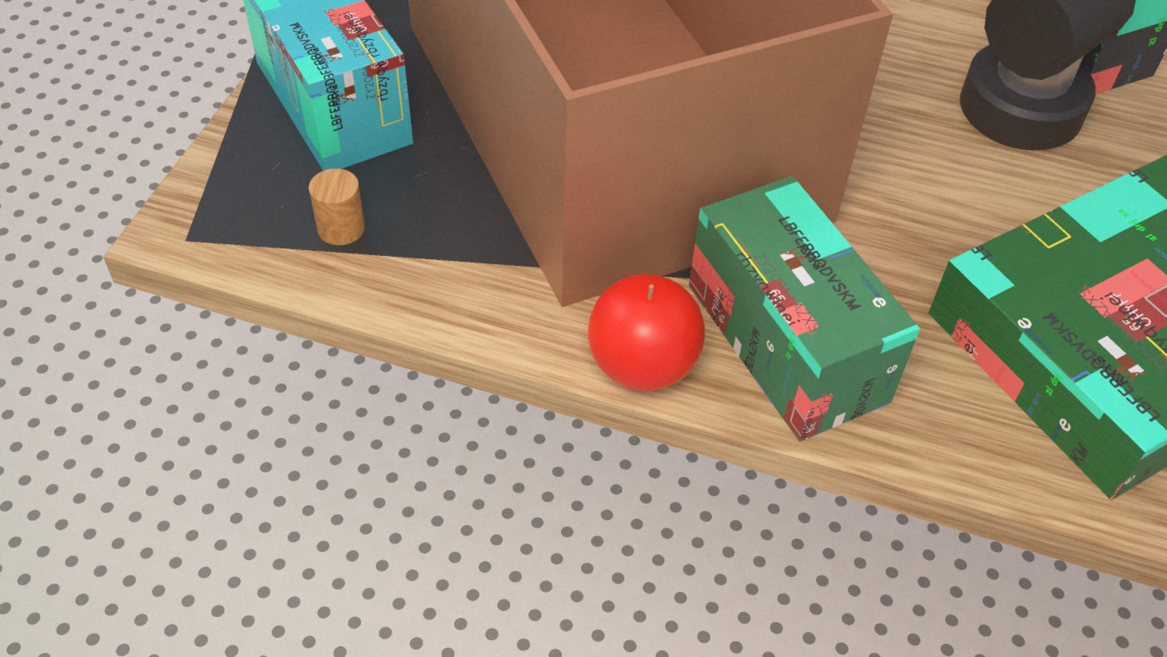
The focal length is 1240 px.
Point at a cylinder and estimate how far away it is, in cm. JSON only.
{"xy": [337, 206], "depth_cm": 77.7}
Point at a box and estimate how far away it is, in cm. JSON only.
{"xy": [799, 307], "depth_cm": 68.8}
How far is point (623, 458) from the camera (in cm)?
168.0
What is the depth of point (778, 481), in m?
1.665
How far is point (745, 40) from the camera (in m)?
0.864
